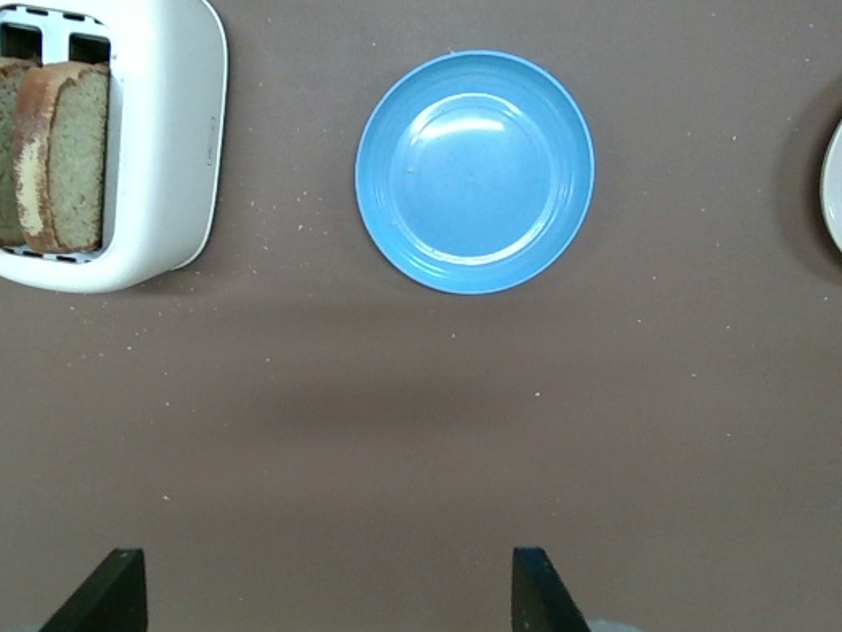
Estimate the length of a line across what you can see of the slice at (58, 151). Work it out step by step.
Real span: about 10.2 cm
Opposite edges: (54, 252), (63, 62)
Span in pixels = sqrt((63 - 54)^2 + (252 - 62)^2) = 190 px
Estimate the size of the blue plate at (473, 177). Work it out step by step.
Real span: about 19.7 cm
Opposite edges: (474, 52), (474, 293)
Span in pixels = 293 - 52 = 241 px
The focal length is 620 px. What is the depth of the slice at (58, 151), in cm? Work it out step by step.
Depth = focal length * real span / span in pixels = 620 * 10.2 / 190 = 33.3 cm
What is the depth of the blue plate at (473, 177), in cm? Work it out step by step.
Depth = focal length * real span / span in pixels = 620 * 19.7 / 241 = 50.7 cm
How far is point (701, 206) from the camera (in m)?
0.545
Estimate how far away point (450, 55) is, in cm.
49.2
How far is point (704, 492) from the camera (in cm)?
61.5
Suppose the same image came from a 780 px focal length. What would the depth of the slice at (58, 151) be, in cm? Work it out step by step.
Depth = focal length * real span / span in pixels = 780 * 10.2 / 190 = 41.9 cm
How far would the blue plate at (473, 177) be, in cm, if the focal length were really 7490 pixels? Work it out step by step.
Depth = focal length * real span / span in pixels = 7490 * 19.7 / 241 = 612.3 cm
